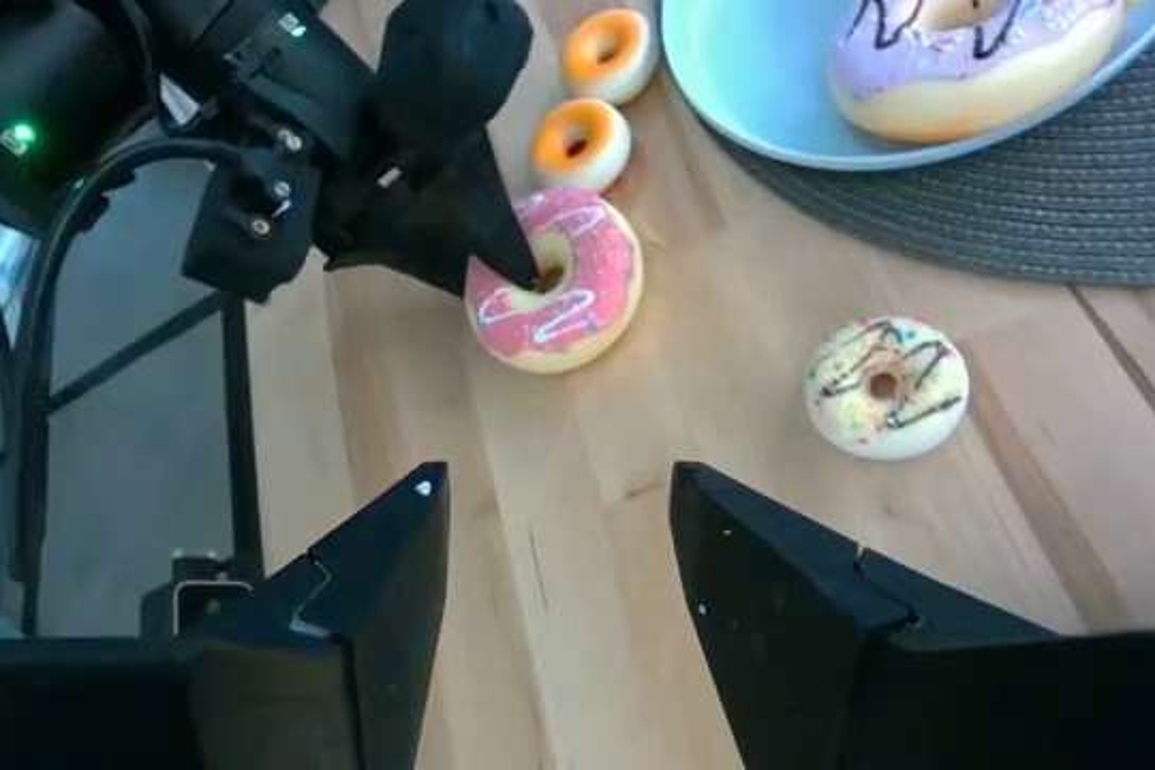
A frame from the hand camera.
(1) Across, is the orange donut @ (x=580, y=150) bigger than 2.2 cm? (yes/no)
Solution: yes
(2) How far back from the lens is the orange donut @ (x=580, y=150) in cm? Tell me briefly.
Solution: In this image, the depth of the orange donut @ (x=580, y=150) is roughly 32.0 cm.
